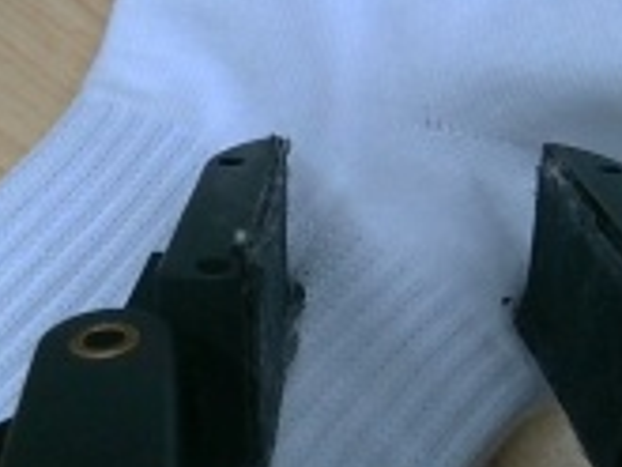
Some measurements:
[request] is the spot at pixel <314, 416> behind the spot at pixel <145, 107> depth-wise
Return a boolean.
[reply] false
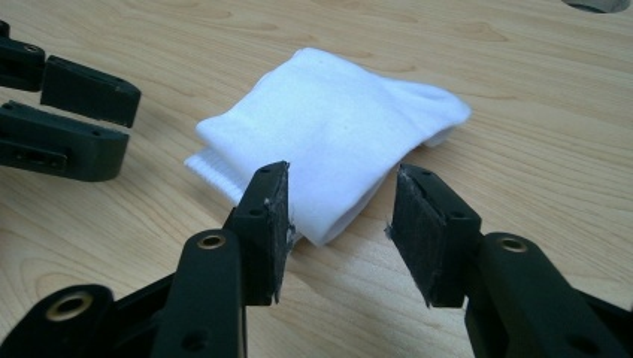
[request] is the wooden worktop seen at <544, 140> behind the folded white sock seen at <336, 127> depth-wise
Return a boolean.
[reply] true
